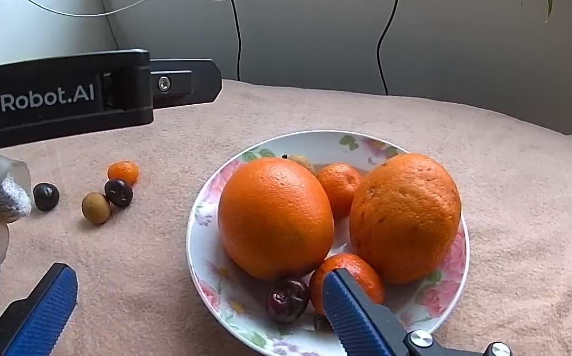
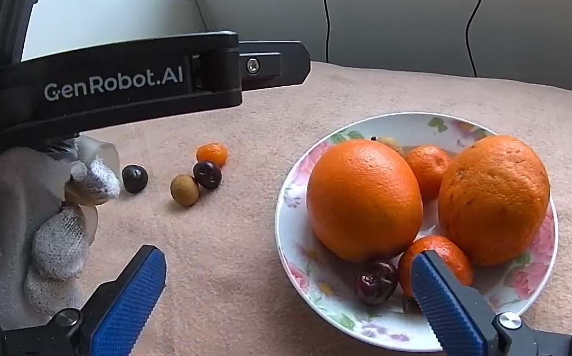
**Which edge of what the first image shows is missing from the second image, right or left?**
right

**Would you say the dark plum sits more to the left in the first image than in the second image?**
yes

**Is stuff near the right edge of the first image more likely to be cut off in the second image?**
yes

